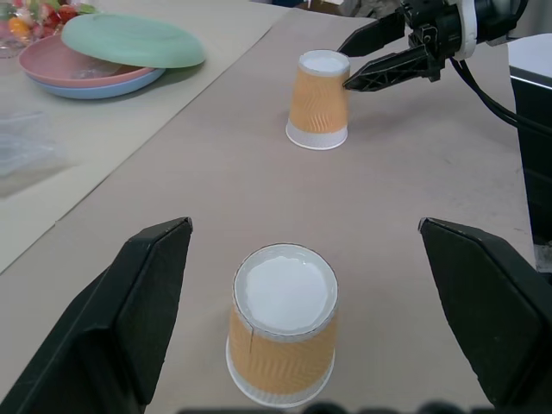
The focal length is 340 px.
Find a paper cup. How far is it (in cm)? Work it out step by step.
Location: (319, 111)
Opposite edges: (316, 149), (320, 50)
Apparent size = √((320 - 316)² + (149 - 50)²) = 99 px
Physical size ≈ 10.3 cm
Distance = focal length × physical size / apparent size = 340 × 10.3 / 99 = 35.4 cm
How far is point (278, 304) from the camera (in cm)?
15.8
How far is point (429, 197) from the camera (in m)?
0.32
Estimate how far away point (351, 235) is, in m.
0.29
